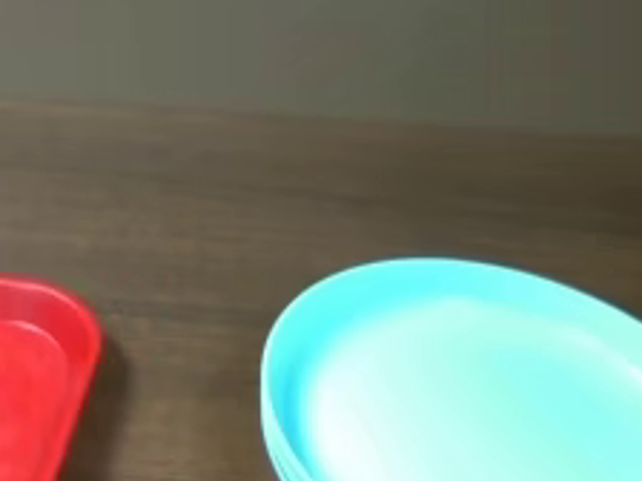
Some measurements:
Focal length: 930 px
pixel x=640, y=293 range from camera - 0.478 m.
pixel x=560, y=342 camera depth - 0.414 m.
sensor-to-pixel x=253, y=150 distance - 0.569 m.
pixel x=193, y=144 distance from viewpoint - 0.569 m.
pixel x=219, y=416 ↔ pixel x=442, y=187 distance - 0.236 m.
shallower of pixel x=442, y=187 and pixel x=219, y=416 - Pixel x=219, y=416.
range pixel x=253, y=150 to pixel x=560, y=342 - 0.233 m.
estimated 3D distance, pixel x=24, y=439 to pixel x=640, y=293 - 0.302 m.
